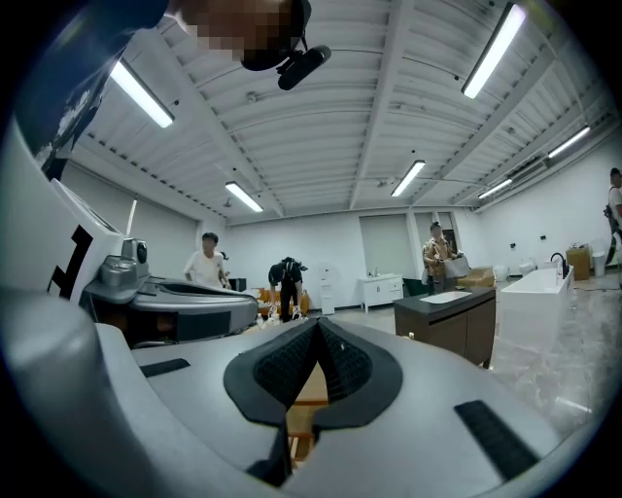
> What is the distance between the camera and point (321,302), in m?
Around 3.415 m.
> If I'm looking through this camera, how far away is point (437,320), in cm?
About 71.5 cm.
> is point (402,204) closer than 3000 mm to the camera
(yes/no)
No.
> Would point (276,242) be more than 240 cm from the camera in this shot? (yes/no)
Yes.
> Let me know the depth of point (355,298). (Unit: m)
Looks like 3.630 m.
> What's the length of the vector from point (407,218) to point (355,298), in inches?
108.5 in or so.
